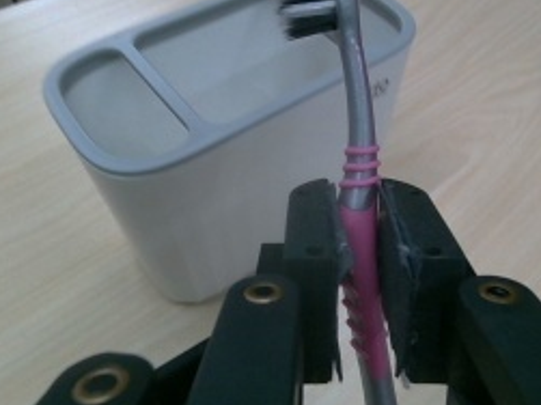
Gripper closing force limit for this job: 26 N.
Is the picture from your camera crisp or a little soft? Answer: A little soft
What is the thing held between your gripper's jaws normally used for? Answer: It is normally used for cleaning teeth.
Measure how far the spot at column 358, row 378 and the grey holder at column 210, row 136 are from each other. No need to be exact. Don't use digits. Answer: Five inches.
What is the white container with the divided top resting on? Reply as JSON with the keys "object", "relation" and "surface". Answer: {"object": "white container", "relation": "on", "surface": "light wood-look surface"}
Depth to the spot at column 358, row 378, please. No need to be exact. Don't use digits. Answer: Nine inches.
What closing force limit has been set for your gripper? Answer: 26 N
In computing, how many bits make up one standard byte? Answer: Eight bits
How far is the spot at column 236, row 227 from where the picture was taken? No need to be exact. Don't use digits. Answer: Eight inches.
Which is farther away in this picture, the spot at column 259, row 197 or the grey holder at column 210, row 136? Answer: The spot at column 259, row 197.
